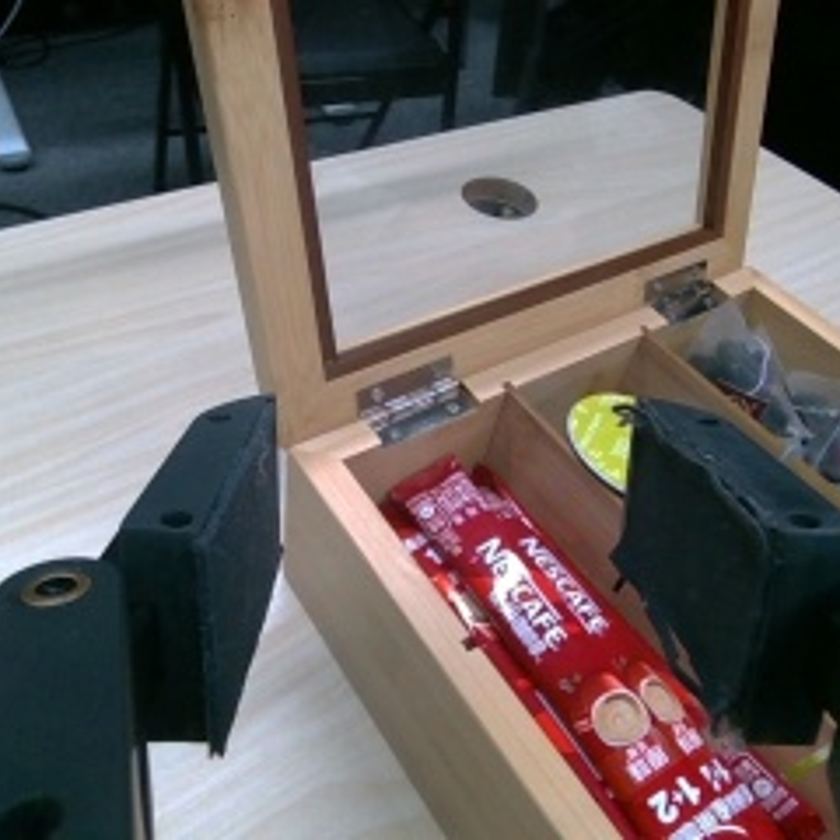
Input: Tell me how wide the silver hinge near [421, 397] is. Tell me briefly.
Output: It's about 1.9 cm across.
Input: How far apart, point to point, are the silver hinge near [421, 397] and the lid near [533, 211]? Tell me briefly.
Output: Looks like 7.9 cm.
